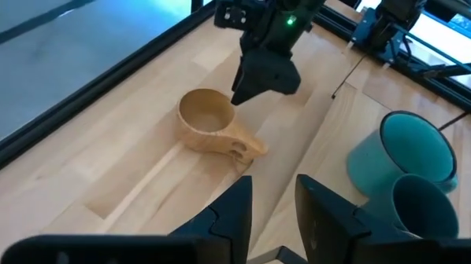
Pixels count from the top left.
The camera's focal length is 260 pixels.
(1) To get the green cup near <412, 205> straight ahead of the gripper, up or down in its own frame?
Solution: down
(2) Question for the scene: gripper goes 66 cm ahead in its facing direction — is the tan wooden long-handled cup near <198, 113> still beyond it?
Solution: No
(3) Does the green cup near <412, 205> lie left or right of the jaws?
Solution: right
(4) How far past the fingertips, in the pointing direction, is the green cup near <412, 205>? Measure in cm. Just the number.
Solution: 16.9
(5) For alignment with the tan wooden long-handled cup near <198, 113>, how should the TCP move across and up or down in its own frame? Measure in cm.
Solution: 9.8 to the left, then 4.1 down
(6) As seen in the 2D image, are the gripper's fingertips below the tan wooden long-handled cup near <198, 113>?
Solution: Yes
